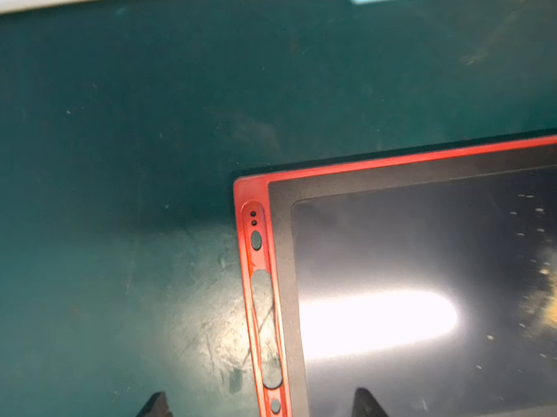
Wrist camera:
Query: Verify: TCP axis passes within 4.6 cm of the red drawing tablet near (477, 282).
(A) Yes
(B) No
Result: B
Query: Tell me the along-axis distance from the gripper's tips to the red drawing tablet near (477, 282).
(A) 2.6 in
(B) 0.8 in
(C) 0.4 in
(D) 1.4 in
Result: A
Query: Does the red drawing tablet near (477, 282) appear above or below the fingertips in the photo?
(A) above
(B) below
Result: A
